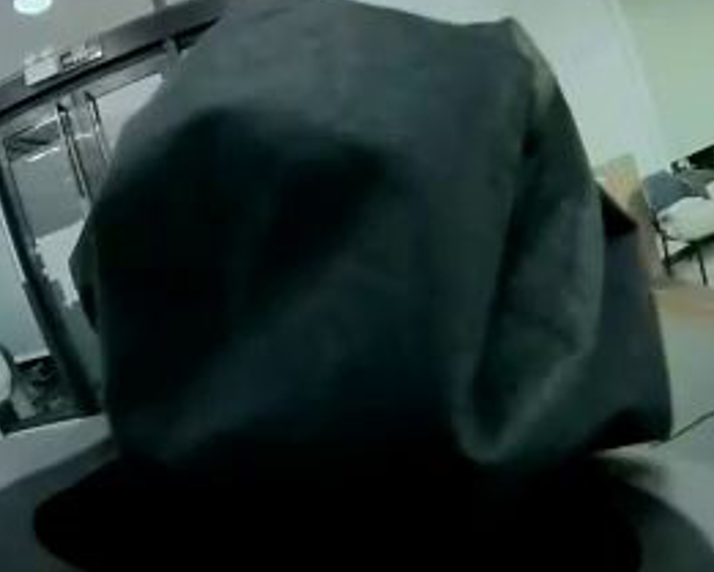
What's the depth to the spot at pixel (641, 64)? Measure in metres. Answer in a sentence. The spot at pixel (641, 64) appears at a camera distance of 2.575 m.
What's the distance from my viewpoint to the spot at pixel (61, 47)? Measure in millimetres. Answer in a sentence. The range from the camera to the spot at pixel (61, 47) is 2344 mm.
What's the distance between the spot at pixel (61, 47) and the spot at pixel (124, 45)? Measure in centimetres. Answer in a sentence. Between the spot at pixel (61, 47) and the spot at pixel (124, 45), the distance is 58.6 cm.
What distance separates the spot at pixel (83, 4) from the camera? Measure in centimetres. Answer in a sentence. Seen from the camera, the spot at pixel (83, 4) lies at a depth of 229.6 cm.
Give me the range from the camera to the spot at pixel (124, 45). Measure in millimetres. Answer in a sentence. Along the camera's viewing axis, the spot at pixel (124, 45) is 2346 mm out.
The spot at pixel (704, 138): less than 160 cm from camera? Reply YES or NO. NO
